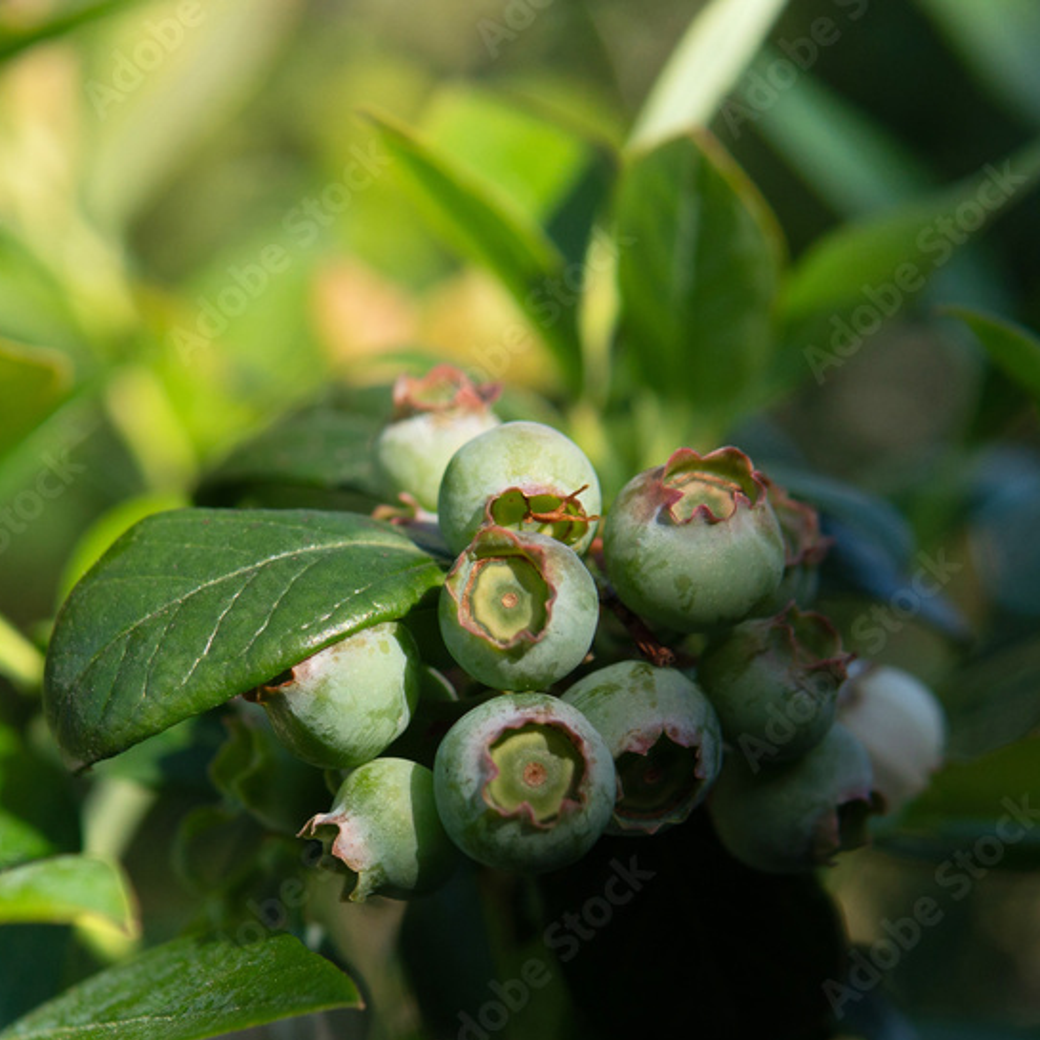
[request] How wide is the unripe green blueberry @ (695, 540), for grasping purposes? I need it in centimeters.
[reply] 1.1 cm.
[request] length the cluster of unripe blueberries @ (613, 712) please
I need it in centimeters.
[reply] 4.3 cm.
